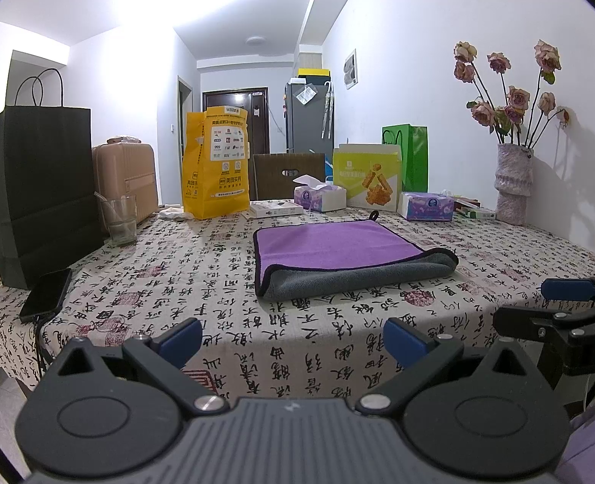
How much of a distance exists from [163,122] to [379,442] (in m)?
3.42

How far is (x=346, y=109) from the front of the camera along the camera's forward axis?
2681 mm

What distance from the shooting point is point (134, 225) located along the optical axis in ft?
1.83

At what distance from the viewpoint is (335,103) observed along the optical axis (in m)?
3.07

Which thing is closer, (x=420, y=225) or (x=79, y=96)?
(x=420, y=225)

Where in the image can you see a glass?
[119,220]

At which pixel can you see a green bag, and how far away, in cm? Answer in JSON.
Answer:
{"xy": [409, 155], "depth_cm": 80.0}

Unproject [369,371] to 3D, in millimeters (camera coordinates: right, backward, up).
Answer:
(76, -273, -136)

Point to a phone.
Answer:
[46,295]

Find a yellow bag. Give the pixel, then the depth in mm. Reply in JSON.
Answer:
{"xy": [216, 163], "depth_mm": 707}

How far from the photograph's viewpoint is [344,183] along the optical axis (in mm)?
853

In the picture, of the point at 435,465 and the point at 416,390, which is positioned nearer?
the point at 435,465

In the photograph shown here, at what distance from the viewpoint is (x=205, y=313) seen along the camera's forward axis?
29.8 cm

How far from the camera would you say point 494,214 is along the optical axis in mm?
722

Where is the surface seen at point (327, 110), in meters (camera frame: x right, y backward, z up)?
(0.366, -3.177, 1.589)

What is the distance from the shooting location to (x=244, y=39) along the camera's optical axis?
337.9 cm

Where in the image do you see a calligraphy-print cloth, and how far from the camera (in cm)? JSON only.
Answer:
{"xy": [180, 285], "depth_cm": 36.4}

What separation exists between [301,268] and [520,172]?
716mm

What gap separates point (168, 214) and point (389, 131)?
750mm

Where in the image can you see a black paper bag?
(44, 186)

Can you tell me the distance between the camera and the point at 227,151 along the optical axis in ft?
2.35

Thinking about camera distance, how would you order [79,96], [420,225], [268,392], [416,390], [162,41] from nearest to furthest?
[416,390] < [268,392] < [420,225] < [79,96] < [162,41]

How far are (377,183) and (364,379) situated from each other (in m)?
0.63
